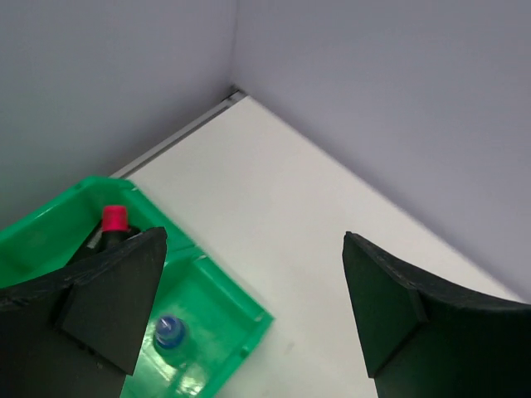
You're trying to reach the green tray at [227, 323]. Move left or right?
Left.
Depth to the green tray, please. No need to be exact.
36 cm.
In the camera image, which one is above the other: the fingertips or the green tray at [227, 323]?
The fingertips.
